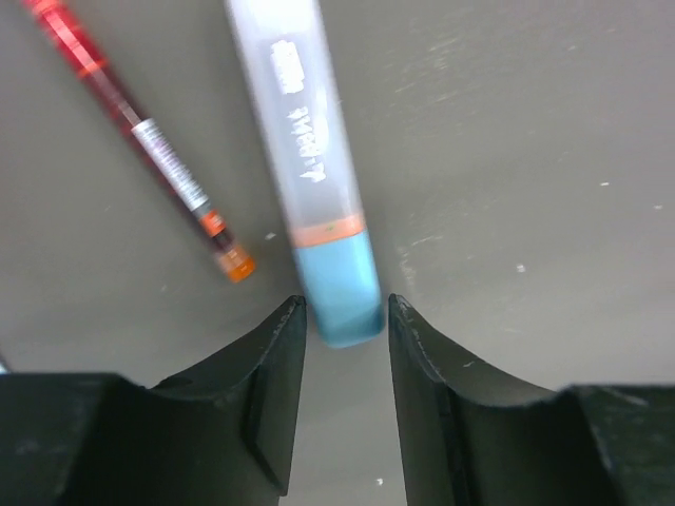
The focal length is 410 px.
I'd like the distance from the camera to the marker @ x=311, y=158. That's 4.6 inches.
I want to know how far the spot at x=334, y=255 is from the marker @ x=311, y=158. Estimated: 1.2 inches.
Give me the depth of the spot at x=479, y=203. Roughly 5.6 inches from the viewpoint.
